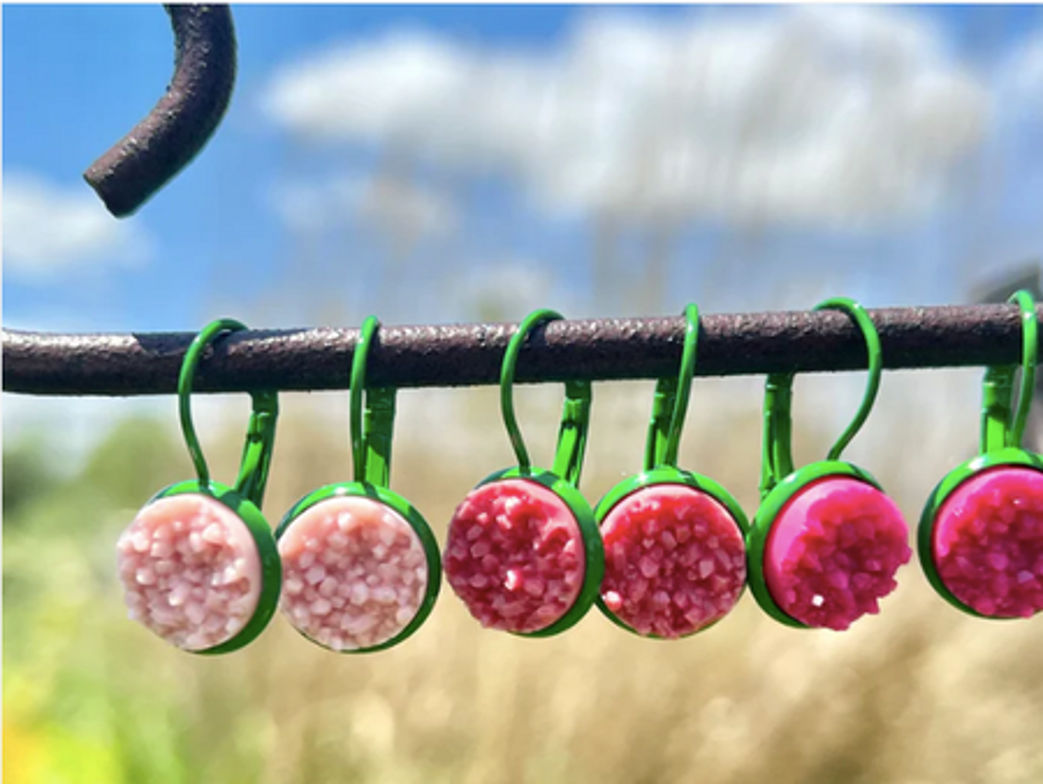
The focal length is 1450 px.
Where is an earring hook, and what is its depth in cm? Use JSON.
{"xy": [784, 397], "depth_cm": 11.0}
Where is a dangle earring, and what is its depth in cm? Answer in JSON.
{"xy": [207, 539], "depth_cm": 10.5}
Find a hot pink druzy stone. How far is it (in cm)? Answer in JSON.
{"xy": [1011, 541], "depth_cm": 10.7}
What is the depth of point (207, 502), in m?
0.11
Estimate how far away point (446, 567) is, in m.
0.11
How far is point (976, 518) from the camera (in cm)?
10.7
